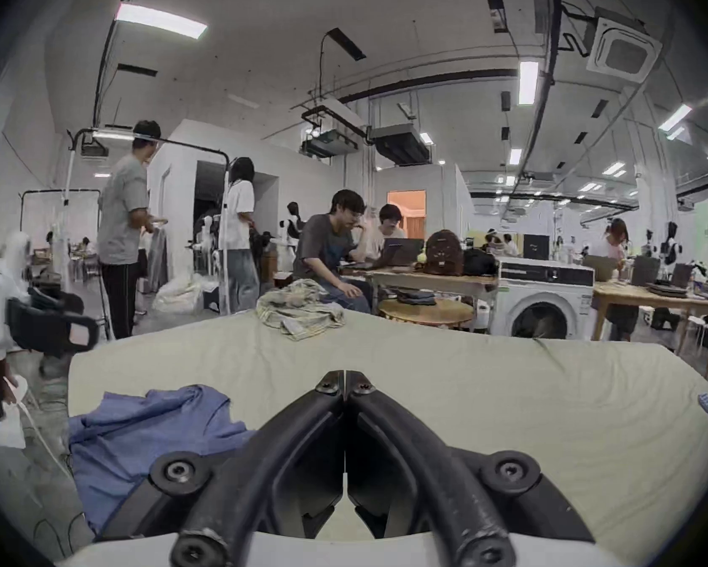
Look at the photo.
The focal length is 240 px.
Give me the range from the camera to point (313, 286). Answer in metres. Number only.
1.07
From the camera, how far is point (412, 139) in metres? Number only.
4.64
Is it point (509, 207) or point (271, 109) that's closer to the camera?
point (271, 109)
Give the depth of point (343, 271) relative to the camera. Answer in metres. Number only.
1.68
